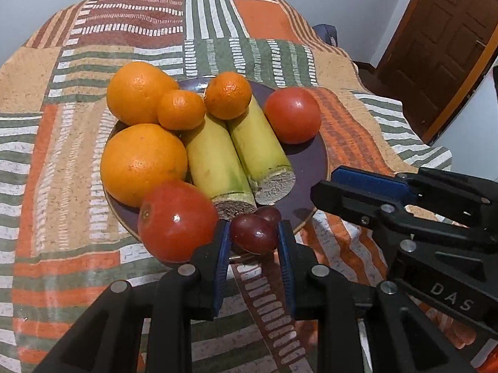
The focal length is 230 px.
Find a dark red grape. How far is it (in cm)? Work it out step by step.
Position in the image: (253, 234)
Edge pixels: (246, 250), (262, 218)
Size in pixels = sqrt((262 - 246)^2 + (250 - 218)^2) = 36 px
Physical size: about 1.9 cm
Distance from the camera = focal length * physical size / size in pixels = 230 * 1.9 / 36 = 12.1 cm
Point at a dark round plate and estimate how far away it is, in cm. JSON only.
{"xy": [309, 160], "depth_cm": 19.0}
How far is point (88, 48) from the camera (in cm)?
22.2
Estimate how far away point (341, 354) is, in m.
0.041
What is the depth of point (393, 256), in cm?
7.0
